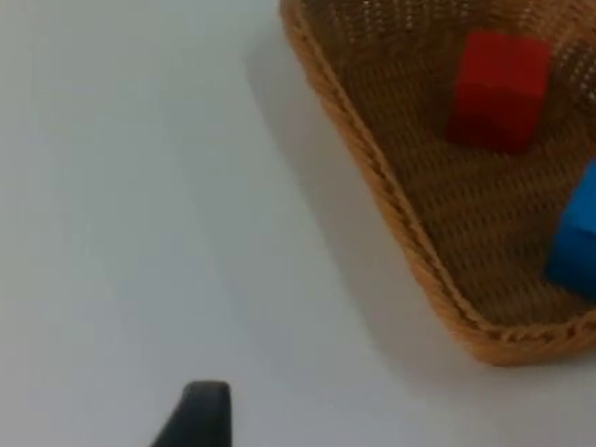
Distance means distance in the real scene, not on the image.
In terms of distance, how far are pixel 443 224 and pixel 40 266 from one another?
23.1 cm

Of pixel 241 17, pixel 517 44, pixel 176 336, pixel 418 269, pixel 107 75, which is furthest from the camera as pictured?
pixel 241 17

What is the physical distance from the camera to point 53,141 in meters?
0.54

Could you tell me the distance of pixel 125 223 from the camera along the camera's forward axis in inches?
19.62

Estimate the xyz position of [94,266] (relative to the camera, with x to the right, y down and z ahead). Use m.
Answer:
(-0.116, 0.024, 0.478)

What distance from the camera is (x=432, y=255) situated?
0.41 meters

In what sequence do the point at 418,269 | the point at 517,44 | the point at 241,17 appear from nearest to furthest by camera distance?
1. the point at 418,269
2. the point at 517,44
3. the point at 241,17

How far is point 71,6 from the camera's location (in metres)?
0.63

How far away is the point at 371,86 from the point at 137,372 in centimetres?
24.6

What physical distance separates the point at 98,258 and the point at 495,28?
1.032 ft

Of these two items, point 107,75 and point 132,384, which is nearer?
point 132,384

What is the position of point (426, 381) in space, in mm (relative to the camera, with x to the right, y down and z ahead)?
(65, 80, 439)

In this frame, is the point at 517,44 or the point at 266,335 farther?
the point at 517,44

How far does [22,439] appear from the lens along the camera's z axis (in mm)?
413

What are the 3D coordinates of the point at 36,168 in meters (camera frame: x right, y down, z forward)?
(-0.164, -0.035, 0.524)

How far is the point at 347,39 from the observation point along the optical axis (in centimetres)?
56.7

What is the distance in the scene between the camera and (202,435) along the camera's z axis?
98 mm

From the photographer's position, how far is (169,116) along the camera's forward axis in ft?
1.82

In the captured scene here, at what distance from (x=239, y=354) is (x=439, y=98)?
0.22 m

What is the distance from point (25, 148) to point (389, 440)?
29.1cm

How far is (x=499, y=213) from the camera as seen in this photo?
1.628ft

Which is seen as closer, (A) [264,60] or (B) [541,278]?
(B) [541,278]

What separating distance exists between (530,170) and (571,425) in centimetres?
15.9
